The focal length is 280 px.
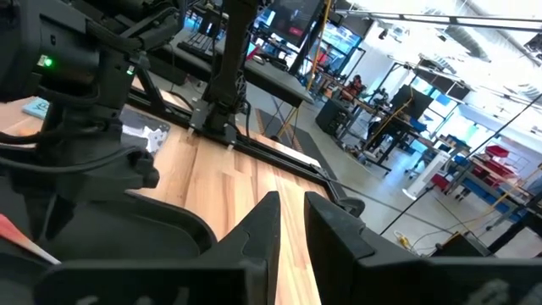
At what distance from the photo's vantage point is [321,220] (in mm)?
79

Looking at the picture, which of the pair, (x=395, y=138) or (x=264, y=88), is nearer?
(x=264, y=88)

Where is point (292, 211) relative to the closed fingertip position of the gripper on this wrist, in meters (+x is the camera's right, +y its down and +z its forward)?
(0.042, 0.110, 0.509)

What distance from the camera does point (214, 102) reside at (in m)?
0.685

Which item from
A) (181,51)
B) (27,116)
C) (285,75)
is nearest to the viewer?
(27,116)

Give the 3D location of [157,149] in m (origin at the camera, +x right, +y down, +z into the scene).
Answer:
(-0.222, -0.010, 0.544)

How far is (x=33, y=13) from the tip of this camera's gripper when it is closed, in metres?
0.201

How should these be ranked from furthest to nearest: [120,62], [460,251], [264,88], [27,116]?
[460,251] → [264,88] → [27,116] → [120,62]

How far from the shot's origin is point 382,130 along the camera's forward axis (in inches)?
175.44

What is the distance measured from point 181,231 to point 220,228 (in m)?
0.074

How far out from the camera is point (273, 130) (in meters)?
3.421

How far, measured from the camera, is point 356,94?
16.949 ft

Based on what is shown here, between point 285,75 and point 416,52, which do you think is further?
point 416,52

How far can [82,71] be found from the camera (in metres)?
0.214

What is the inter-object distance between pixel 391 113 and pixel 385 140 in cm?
61.6

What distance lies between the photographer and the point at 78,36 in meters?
0.204

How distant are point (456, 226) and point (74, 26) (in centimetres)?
511.0

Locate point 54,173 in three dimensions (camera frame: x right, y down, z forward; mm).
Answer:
(-176, 15, 222)

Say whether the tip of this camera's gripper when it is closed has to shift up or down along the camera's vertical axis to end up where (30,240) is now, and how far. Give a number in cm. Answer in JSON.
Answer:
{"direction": "down", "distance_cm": 7.1}

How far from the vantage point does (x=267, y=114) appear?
12.146 feet

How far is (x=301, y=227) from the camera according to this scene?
586mm

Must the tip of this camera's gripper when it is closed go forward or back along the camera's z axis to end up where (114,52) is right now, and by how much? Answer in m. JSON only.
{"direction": "forward", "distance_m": 0.132}

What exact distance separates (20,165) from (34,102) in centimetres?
34.7

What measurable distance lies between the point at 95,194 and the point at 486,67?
627.9cm

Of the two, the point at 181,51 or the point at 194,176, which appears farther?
the point at 181,51

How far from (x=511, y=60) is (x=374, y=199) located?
3.584m

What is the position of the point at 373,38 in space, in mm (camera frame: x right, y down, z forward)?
(2059, -2301, 5395)
